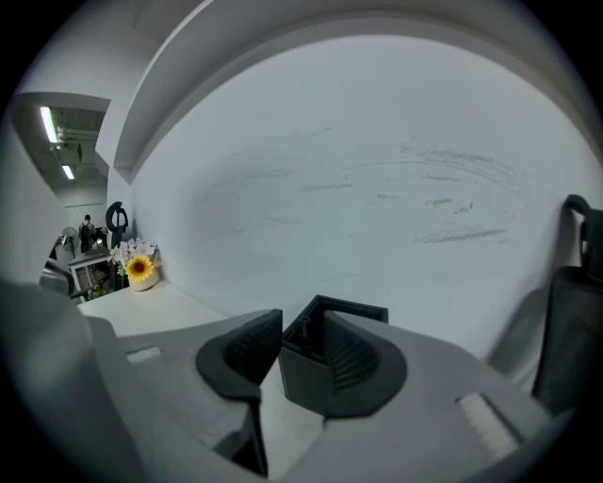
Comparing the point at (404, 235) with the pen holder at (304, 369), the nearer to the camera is the pen holder at (304, 369).
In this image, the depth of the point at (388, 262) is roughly 0.166m.
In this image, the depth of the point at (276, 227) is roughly 0.214m.
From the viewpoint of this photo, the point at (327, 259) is 0.193m away.
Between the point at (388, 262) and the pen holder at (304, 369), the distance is 0.152m.
